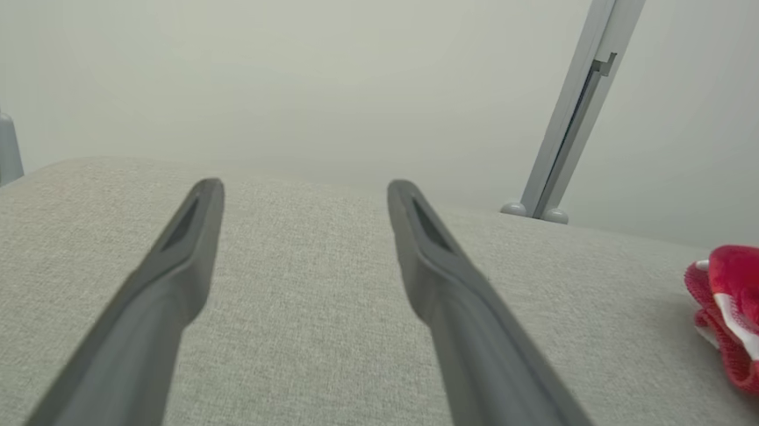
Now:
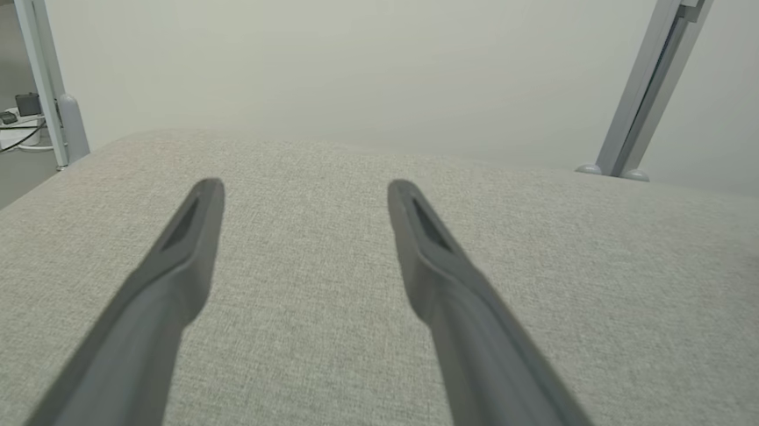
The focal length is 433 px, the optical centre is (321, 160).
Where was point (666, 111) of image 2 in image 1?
[583, 155]
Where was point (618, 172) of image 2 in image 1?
[540, 210]
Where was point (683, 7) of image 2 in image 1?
[596, 62]
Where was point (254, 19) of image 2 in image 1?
[201, 49]
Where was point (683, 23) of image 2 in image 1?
[597, 76]
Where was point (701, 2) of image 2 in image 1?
[612, 58]
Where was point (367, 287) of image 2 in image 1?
[279, 327]
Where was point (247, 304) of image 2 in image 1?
hidden
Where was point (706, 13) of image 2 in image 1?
[616, 69]
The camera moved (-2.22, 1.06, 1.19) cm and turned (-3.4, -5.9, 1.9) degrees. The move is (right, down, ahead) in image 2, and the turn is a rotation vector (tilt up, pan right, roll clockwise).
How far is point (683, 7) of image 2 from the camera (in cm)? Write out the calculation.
Same point in image 1: (596, 62)
Lens distortion: too large to triangulate
Depth by eye ≈ 57.5 cm
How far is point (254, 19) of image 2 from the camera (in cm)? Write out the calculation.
Same point in image 1: (201, 49)
Lens distortion: small
Without the rotation = (201, 49) rotated by (3.4, 5.9, -1.9) degrees = (242, 27)
Parallax in x = 242 − 254 = -12 px
Pixels from centre = 242 − 321 = -79 px
Depth = (focal length × move right − pixels from centre × move ahead) ÷ parallax = (433 × (-2.22) − (-79) × 1.19) ÷ (-12) = (-961.26 − (-94.01)) ÷ (-12) = -867.25 ÷ (-12) = 72.3 cm
